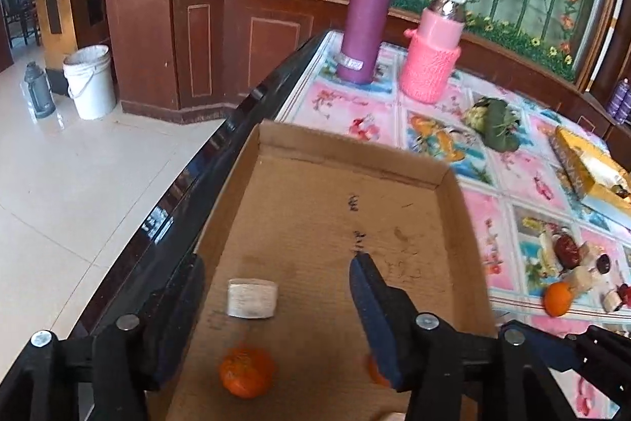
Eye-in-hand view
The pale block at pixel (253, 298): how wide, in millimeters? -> Around 31 millimeters across.
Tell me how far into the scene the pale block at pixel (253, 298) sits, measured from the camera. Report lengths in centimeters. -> Estimated at 18.4 centimeters.
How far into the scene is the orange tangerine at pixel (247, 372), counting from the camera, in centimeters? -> Somewhere near 14.8 centimeters.
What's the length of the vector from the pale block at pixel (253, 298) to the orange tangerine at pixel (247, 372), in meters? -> approx 0.048 meters
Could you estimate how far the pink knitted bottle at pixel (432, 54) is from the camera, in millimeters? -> Looks like 398 millimeters.
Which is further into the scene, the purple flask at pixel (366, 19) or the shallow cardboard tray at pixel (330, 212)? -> Farther: the purple flask
